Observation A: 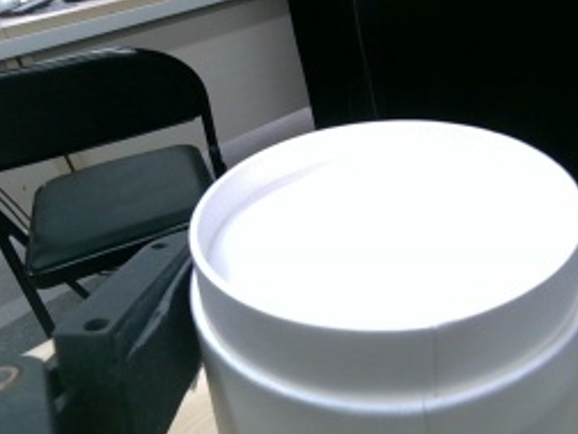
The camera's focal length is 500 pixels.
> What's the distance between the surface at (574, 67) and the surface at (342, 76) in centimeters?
Approx. 63 cm
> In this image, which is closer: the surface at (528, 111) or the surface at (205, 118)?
The surface at (205, 118)
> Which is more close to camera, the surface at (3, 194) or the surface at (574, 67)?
The surface at (574, 67)
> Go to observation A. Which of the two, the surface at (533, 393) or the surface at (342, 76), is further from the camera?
The surface at (342, 76)
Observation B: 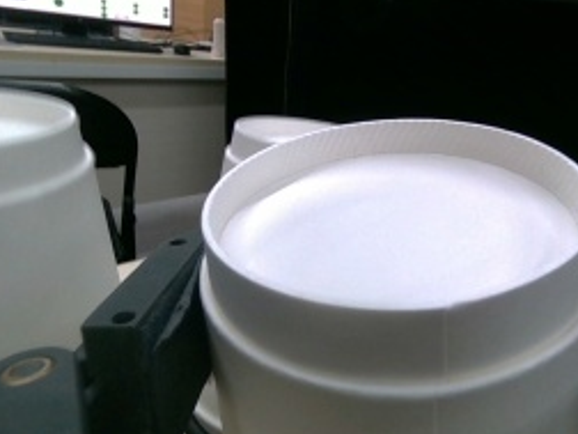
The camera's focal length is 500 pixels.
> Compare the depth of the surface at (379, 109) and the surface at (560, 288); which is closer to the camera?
The surface at (560, 288)
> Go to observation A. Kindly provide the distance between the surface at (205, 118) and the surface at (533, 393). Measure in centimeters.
Approx. 95 cm
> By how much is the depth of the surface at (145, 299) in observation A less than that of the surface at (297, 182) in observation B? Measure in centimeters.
3 cm
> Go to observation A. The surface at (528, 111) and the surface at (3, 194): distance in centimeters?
Approx. 132 cm
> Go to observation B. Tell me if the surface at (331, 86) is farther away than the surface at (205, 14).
No
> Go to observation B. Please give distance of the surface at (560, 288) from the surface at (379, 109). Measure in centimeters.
Approx. 142 cm
